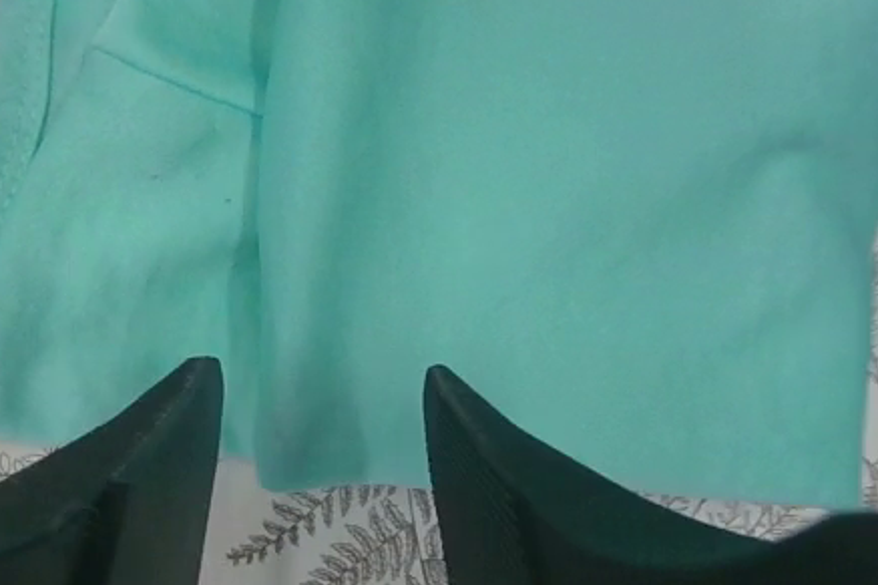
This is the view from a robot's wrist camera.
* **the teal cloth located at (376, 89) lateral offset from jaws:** right: 1.2 centimetres
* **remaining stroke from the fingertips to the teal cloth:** 6.0 centimetres
